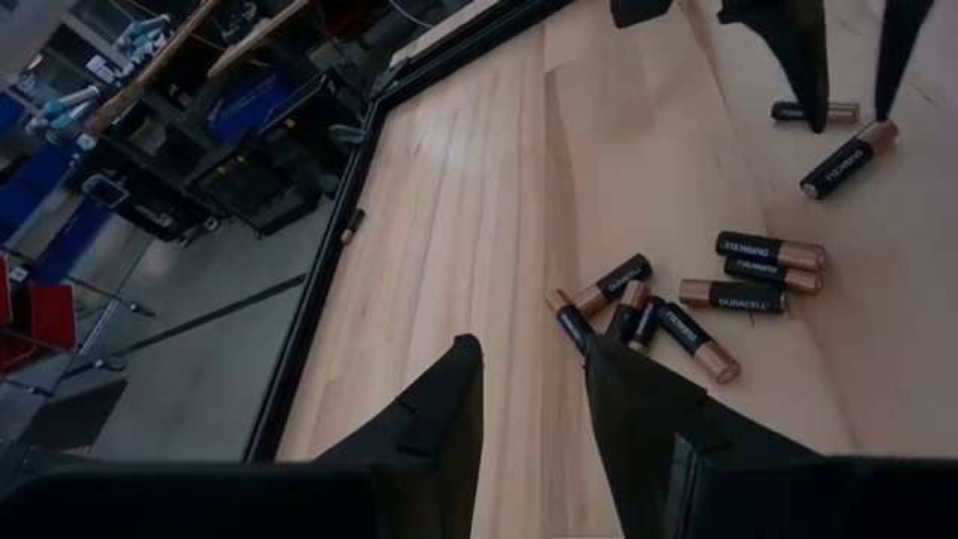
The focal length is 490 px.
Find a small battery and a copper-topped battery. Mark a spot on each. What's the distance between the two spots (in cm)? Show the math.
Small battery: at (740, 297), depth ~ 23.9 cm
Copper-topped battery: at (870, 142), depth ~ 24.7 cm
Offset in the image plane ~ 10.7 cm
Depth offset = 24.7 - 23.9 = 0.8 cm
Straight-line distance = sqrt(offset in the image plane**2 + depth offset**2) = sqrt(10.7**2 + 0.8**2) = 10.7 cm
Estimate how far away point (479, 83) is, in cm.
56.2
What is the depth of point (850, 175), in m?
0.25
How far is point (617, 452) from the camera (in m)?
0.09
